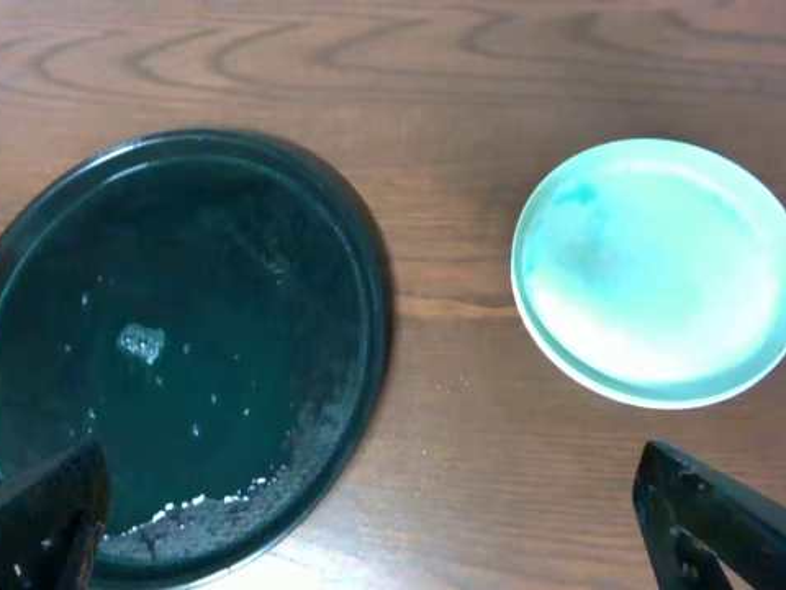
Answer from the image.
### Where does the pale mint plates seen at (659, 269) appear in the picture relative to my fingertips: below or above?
The pale mint plates seen at (659, 269) appears above the fingertips in the picture.

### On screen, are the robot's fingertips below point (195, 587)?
No.

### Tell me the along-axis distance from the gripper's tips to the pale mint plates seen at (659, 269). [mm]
Around 275 mm forward.

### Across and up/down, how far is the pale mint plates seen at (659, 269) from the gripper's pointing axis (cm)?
Go 20.6 cm to the right and 6.8 cm down.

